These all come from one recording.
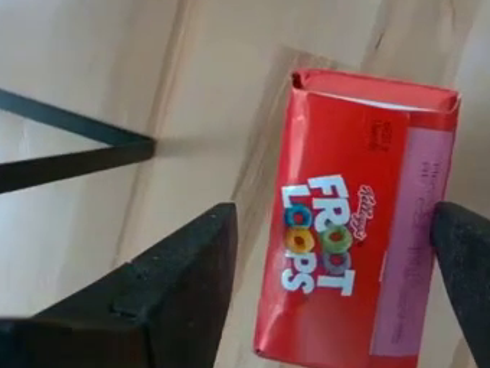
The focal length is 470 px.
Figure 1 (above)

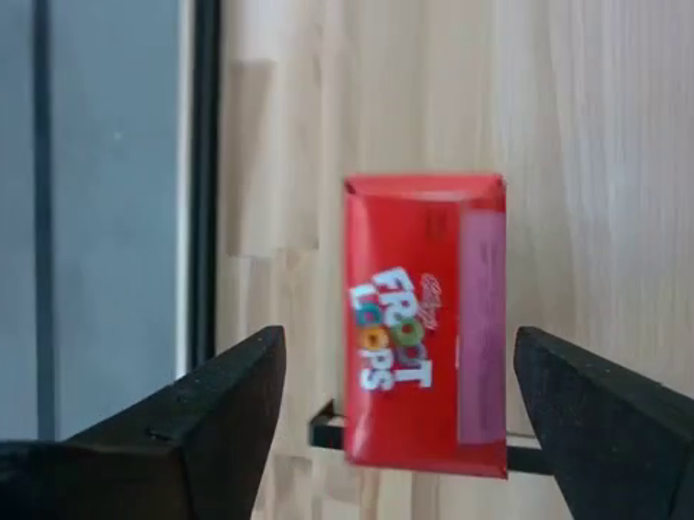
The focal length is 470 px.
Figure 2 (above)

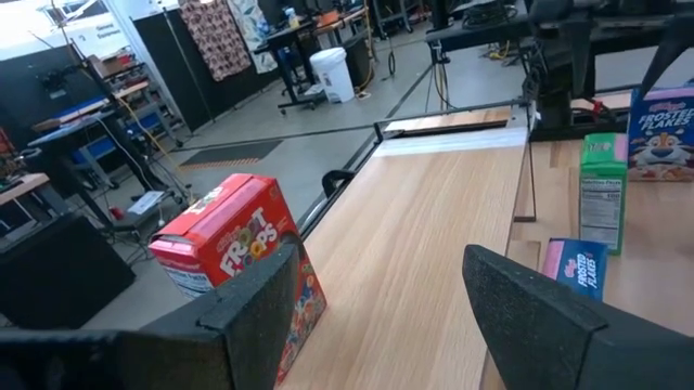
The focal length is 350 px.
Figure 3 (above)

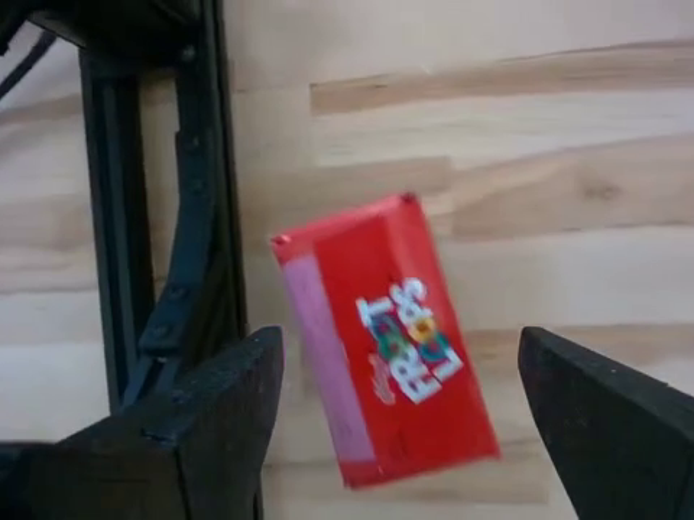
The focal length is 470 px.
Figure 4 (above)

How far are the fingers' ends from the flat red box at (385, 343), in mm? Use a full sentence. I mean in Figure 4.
The Euclidean distance from the gripper fingertips to the flat red box at (385, 343) is 42 mm.
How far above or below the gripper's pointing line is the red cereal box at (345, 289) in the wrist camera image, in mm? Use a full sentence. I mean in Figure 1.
Looking through the wrist camera, the vertical separation between the gripper's forward line and the red cereal box at (345, 289) is 14 mm down.
